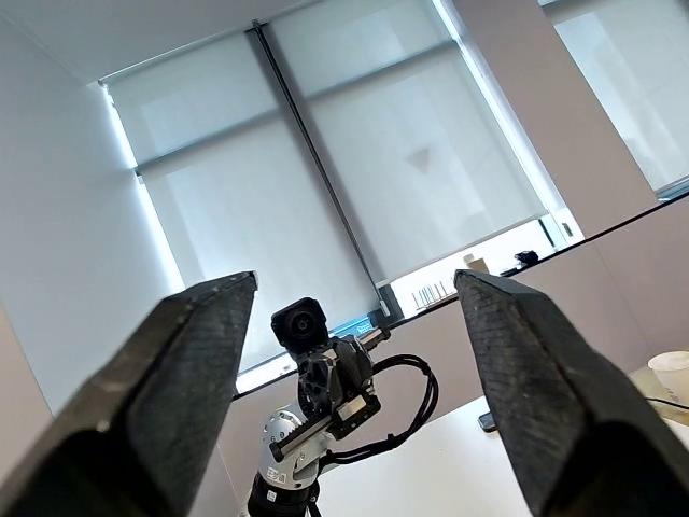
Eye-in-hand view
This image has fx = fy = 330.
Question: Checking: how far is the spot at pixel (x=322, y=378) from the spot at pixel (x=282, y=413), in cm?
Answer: Around 15.3 cm.

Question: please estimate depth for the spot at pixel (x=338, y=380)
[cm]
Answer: The camera is 24.1 cm from the spot at pixel (x=338, y=380).

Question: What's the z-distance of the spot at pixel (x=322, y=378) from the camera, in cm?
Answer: That's 24.1 cm.

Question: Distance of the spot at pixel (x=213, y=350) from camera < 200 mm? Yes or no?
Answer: yes

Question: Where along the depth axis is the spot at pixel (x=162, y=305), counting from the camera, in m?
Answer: 0.070 m.

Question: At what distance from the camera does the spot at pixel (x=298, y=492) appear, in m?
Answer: Close to 0.352 m.

